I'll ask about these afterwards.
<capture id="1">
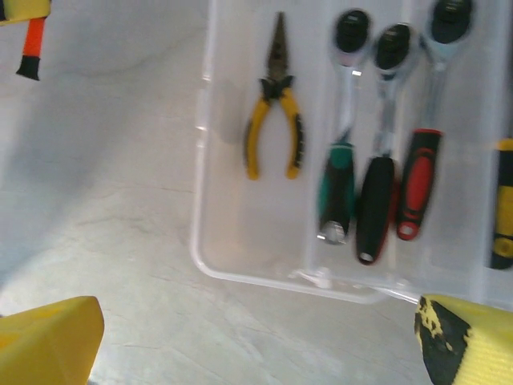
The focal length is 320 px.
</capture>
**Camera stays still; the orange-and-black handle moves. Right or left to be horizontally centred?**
Left

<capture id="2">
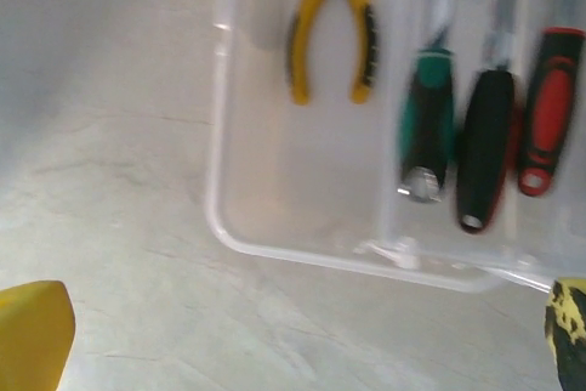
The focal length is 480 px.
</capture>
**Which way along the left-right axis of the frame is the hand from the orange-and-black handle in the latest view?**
Left

